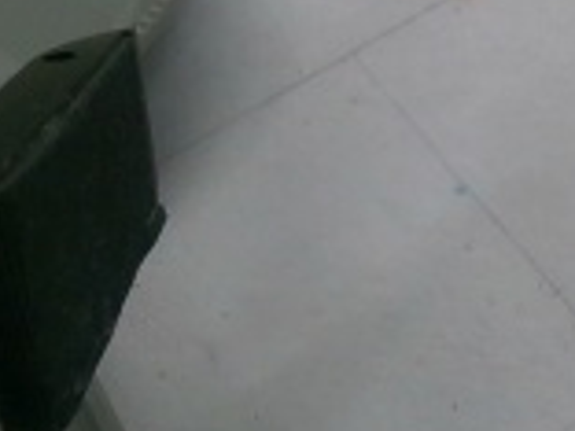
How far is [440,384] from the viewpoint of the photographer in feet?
0.49

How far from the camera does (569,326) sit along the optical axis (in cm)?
15.2

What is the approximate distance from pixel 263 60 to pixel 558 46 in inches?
2.73

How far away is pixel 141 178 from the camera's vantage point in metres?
0.10

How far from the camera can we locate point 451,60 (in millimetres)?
181

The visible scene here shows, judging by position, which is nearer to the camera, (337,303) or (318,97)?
(337,303)

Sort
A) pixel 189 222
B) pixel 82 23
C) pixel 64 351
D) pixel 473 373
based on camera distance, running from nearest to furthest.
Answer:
pixel 64 351 < pixel 473 373 < pixel 189 222 < pixel 82 23

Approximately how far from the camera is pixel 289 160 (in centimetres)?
17.5

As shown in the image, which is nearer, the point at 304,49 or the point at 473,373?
the point at 473,373

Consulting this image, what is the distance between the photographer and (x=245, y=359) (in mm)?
157

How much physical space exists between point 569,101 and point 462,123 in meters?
0.03

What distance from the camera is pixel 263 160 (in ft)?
0.57

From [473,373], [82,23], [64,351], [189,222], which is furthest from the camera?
[82,23]

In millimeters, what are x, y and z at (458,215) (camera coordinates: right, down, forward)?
(36, 0, 164)

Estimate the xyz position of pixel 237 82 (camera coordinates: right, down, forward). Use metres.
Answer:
(-0.011, -0.030, 0.185)

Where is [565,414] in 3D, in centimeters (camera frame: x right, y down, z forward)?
(5.1, 3.7, 14.5)

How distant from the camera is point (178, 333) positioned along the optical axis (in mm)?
161

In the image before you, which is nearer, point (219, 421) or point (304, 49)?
point (219, 421)

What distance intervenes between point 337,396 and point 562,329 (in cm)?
4.5

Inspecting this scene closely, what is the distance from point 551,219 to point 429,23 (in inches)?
2.24

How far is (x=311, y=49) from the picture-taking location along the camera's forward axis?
0.19m

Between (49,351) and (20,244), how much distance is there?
0.01 metres

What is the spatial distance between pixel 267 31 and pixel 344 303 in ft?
0.23
